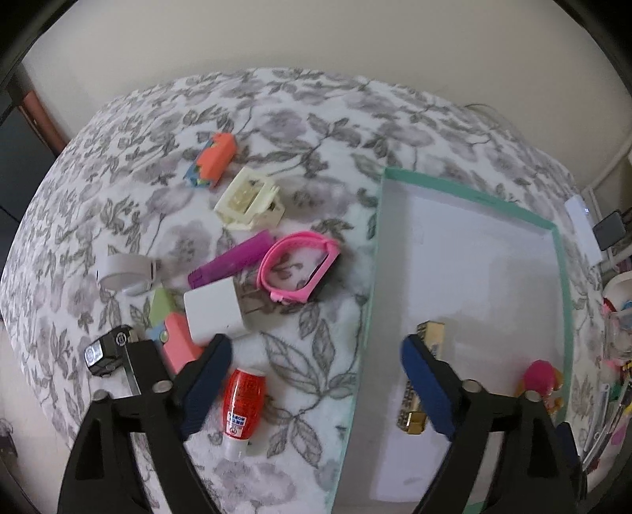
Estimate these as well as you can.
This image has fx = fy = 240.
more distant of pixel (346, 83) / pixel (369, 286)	pixel (346, 83)
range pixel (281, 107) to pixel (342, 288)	10.2 inches
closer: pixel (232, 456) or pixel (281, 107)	pixel (232, 456)
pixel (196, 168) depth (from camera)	8.6 inches
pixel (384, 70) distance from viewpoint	11.8 inches
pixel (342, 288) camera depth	7.4 inches
